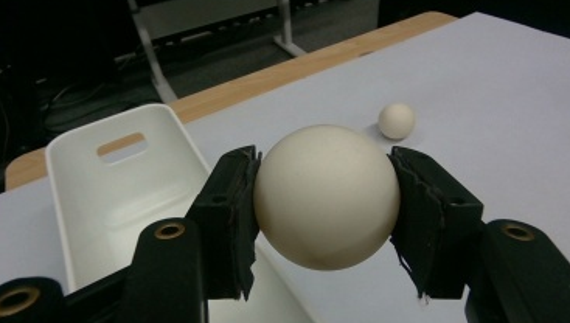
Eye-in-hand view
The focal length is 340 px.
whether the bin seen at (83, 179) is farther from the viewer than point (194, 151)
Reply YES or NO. YES.
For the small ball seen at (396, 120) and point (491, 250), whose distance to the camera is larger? The small ball seen at (396, 120).
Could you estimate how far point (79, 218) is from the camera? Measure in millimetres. Approximately 251 millimetres.
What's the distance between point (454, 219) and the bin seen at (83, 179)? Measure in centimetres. Approximately 30.5 centimetres.
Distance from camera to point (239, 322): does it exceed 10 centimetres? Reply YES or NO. YES.
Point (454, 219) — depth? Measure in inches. Approximately 2.7 inches.
